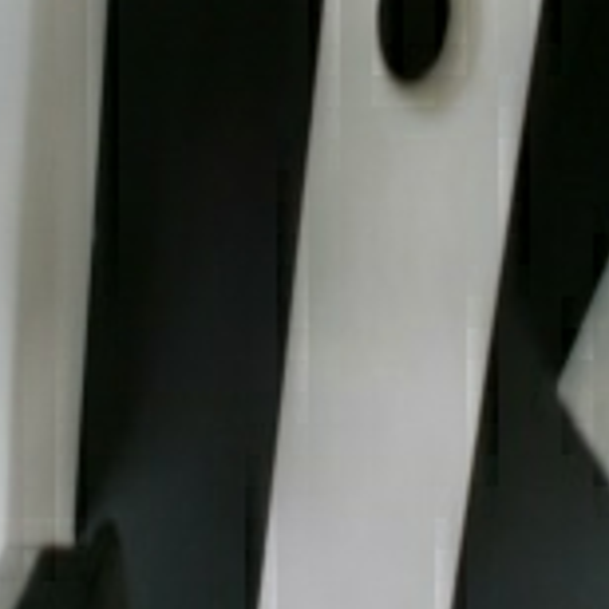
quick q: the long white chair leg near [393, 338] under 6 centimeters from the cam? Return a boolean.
false
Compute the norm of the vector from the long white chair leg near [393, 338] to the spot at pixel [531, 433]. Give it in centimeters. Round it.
~5 centimeters
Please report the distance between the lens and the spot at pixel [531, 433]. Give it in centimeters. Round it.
~13 centimeters
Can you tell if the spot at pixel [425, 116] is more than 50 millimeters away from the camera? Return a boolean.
true
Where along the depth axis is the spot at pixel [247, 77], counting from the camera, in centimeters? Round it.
~12 centimeters
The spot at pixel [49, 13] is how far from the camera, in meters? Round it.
~0.10 meters
